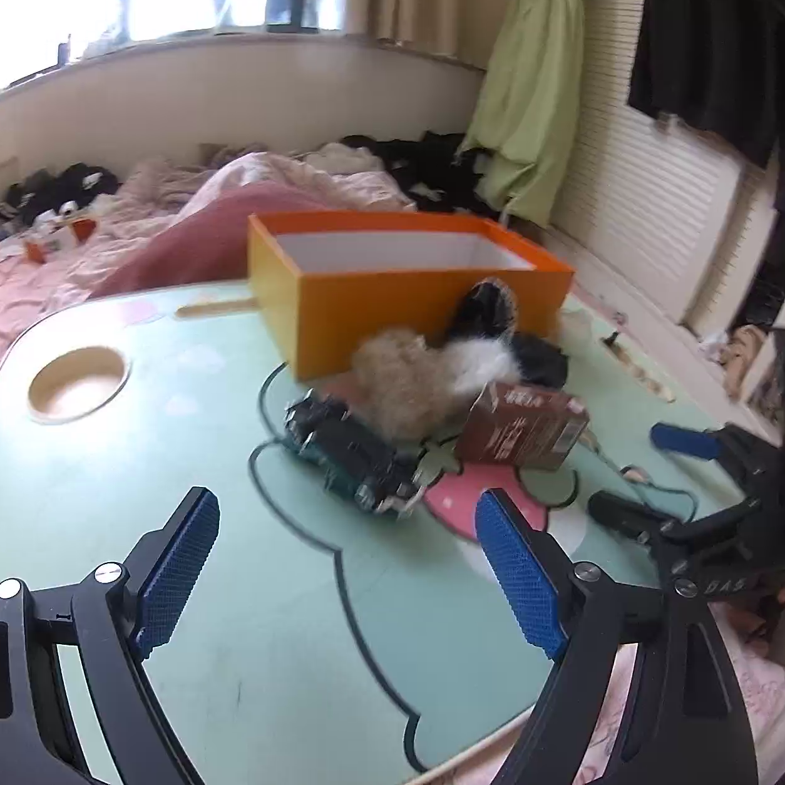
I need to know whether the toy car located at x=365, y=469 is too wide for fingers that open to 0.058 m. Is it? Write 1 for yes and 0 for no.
0
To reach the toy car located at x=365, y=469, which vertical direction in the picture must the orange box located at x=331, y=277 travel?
Down.
